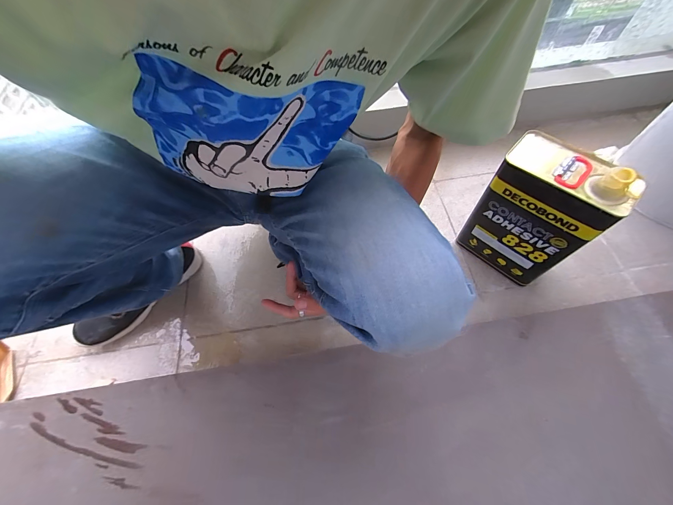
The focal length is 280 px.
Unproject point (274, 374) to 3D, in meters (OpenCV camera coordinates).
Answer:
(-0.109, 0.213, 0.498)

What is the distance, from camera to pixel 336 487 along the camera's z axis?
1.384 ft

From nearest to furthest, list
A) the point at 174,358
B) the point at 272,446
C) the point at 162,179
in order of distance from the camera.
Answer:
the point at 162,179, the point at 272,446, the point at 174,358

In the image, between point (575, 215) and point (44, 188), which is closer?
point (44, 188)

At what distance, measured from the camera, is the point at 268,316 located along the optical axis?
56.8cm

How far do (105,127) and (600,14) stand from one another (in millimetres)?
1061

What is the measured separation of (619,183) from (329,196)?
1.258ft

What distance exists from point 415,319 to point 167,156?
11.37 inches

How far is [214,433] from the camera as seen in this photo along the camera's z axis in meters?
0.452

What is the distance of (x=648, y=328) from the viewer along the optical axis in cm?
50.0

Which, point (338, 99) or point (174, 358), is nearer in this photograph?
point (338, 99)

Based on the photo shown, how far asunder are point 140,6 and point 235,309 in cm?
50.7

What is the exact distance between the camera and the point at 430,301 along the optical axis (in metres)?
0.205

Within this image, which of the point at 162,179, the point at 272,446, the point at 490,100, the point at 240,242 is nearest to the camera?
the point at 490,100

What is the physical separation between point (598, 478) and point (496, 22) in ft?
1.839

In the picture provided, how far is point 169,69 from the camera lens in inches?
8.40

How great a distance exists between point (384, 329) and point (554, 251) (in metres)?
0.409

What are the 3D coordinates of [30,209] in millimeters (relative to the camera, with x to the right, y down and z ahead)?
(-240, -33, 223)

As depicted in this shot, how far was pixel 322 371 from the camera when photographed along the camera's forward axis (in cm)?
50.0

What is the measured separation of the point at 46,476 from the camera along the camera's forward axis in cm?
43.0

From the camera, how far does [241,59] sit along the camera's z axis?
0.203 metres

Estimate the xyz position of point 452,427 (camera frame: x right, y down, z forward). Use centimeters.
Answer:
(17.7, 26.8, 43.6)

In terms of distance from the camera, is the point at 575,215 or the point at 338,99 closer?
the point at 338,99
